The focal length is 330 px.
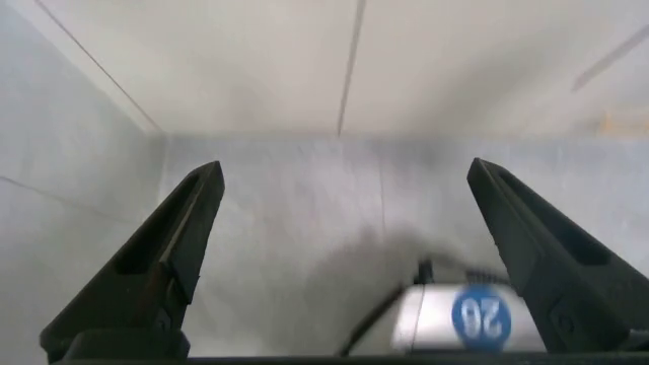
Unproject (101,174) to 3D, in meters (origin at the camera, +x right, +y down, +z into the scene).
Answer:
(-0.379, -0.019, 0.571)

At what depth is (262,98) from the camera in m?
0.627

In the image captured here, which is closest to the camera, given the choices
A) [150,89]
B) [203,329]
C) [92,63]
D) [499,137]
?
[92,63]

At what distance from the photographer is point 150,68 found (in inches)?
21.09

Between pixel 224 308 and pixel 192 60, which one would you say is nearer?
pixel 192 60

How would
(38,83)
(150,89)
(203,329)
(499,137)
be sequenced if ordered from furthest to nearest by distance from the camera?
(499,137), (203,329), (150,89), (38,83)

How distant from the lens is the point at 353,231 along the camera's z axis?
2.599 ft

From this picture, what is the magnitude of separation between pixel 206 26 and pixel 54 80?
219 mm

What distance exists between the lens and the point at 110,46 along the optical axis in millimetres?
487

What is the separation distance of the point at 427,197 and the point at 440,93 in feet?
0.917

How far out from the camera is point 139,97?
0.611m

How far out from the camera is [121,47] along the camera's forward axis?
48.8 centimetres

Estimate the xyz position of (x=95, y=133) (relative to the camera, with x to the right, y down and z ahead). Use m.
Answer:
(-0.368, -0.085, 0.540)

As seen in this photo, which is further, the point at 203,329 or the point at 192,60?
the point at 203,329

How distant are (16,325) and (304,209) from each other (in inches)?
20.83

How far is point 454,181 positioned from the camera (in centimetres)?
83.1

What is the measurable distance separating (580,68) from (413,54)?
31.0 centimetres

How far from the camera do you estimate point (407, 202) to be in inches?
32.22

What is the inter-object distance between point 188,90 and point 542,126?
78.5 centimetres

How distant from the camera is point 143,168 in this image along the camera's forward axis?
69.3 cm

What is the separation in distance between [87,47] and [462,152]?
77.9 centimetres

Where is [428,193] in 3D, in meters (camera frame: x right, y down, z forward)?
(0.261, 0.018, 0.826)

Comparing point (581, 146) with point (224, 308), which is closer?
point (224, 308)
